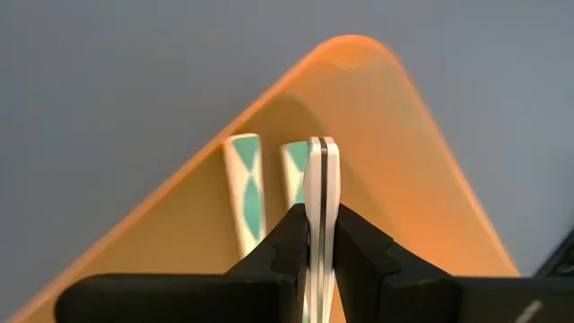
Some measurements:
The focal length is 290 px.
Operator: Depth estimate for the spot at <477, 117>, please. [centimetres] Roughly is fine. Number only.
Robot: 20
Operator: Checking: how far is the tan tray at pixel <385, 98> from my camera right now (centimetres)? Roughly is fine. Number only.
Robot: 17
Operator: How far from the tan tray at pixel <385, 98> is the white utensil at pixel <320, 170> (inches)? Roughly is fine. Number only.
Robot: 4
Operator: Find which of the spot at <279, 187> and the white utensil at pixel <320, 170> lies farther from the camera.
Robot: spot at <279, 187>
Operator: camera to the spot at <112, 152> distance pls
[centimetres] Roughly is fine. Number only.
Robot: 13
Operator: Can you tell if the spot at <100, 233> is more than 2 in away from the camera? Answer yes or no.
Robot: Yes.
